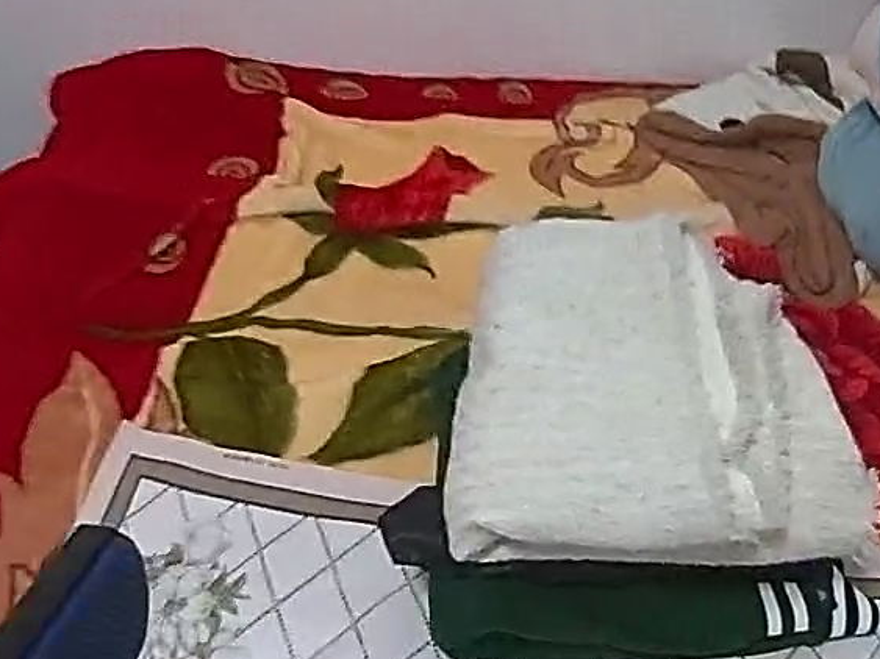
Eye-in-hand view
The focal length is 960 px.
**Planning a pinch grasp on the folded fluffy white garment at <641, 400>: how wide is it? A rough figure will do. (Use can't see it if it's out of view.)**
0.26m

